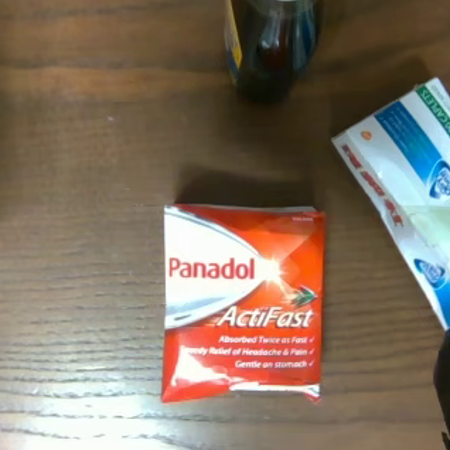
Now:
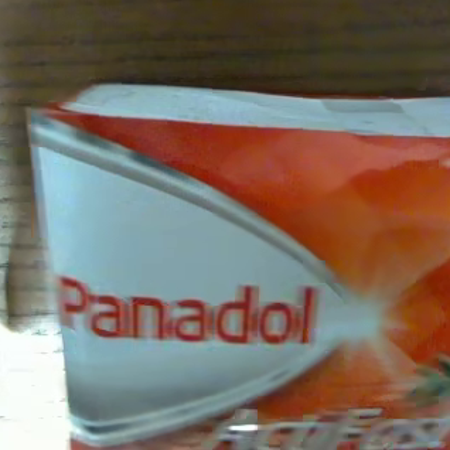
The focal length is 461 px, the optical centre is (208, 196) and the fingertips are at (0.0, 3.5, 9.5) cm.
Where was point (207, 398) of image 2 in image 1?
[219, 301]
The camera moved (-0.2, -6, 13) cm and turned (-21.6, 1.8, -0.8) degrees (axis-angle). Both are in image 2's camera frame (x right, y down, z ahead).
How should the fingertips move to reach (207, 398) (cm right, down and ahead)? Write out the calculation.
In image 1: (219, 301)
Lens distortion: small
Without the rotation = (219, 301) rotated by (21.6, -1.8, 0.8) degrees = (204, 125)
Disparity in y = 125 - 398 = -273 px
Pixels from centre = 125 - 196 = -71 px
Depth = (focal length * move down - pixels from centre * move ahead) / disparity = (461 * (-6) - (-71) * 13) / (-273) = (-2766 - (-923)) / (-273) = -1843 / (-273) = 6.8 cm
Right of the camera = (x - centre x) * depth / focal length = (207 - 208) * 6.8 / 461 = 0.0 cm
Down from the camera = (y - centre y) * depth / focal length = (398 - 196) * 6.8 / 461 = 3.0 cm
Offset = (right, down, depth) - fingertips = (0.0, 3.0, 6.8) - (0.0, 3.5, 9.5) = (0.0, -0.5, -2.7) cm
Between the fingers? maybe
